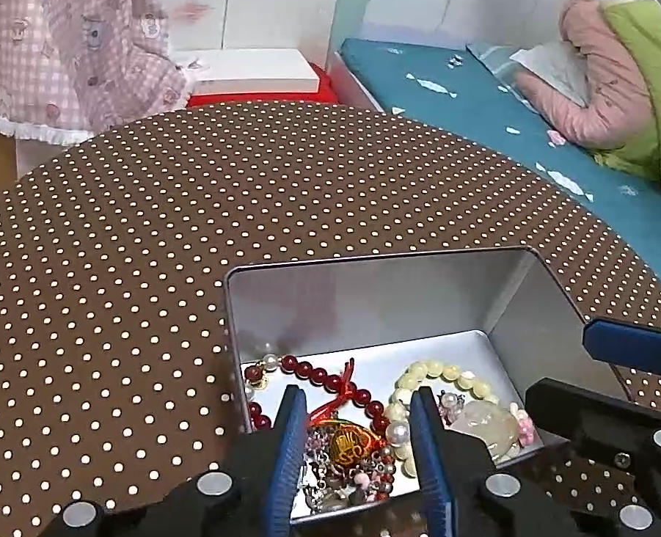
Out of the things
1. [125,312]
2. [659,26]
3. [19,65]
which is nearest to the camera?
[125,312]

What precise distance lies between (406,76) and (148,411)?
1303mm

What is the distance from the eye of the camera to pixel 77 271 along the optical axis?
0.763ft

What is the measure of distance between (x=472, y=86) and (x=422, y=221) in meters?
1.220

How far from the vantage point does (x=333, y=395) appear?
0.202m

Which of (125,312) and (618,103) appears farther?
(618,103)

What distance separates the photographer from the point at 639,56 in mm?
965

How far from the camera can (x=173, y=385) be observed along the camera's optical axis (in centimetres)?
19.5

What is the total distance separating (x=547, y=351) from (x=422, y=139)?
0.863 feet

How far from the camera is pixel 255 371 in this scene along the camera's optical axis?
19.8 centimetres

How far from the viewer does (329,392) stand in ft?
0.665

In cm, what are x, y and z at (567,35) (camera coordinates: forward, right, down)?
(118.5, 76.0, -77.5)

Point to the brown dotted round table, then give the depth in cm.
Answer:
[77, 312], 21.4 cm

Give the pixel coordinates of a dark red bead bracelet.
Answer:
(318, 373)

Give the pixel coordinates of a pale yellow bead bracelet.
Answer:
(442, 373)

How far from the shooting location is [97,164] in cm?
30.6

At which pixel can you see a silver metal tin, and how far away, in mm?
(378, 282), 187 mm

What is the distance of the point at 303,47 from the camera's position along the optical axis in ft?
4.772

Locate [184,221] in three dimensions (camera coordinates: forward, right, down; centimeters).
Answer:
(27.5, -9.3, -3.0)

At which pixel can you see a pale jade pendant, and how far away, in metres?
[485,422], 0.180 metres

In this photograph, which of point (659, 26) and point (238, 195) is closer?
point (238, 195)

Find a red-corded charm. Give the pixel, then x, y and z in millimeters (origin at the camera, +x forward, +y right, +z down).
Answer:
(348, 444), at (172, 7, 70)

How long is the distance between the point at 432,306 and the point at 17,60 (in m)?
0.795
